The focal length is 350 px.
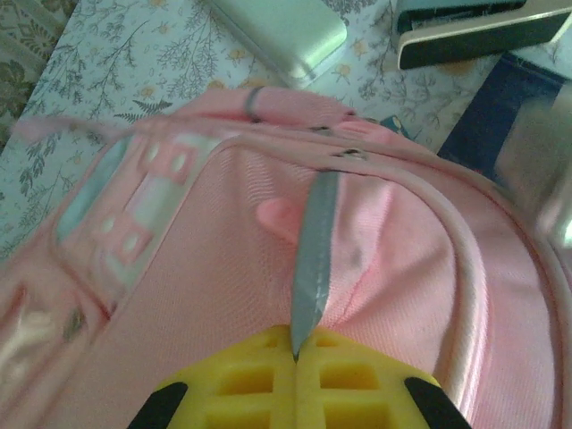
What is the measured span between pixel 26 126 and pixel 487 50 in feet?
1.645

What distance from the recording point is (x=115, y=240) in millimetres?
257

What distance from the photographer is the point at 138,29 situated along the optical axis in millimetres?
405

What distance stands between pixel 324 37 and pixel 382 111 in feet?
0.283

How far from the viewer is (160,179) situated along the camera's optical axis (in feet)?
0.863

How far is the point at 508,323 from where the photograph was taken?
175mm

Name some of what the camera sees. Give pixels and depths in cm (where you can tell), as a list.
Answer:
- pale green case [277, 31]: 31.8 cm
- student bag [206, 268]

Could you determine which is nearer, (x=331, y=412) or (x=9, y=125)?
(x=331, y=412)

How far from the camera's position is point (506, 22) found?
288 mm

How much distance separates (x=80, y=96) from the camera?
0.400 meters

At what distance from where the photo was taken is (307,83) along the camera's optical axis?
1.136 ft

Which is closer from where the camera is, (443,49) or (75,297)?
(75,297)

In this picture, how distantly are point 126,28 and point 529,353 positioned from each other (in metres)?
0.488

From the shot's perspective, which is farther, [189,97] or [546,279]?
[189,97]

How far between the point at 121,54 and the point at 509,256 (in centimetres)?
43.5

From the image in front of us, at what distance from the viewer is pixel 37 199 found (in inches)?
15.06

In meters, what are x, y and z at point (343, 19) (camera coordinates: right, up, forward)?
(0.057, 0.204, 0.360)

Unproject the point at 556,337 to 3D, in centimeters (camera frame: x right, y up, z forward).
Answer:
(13.2, -6.0, 17.0)
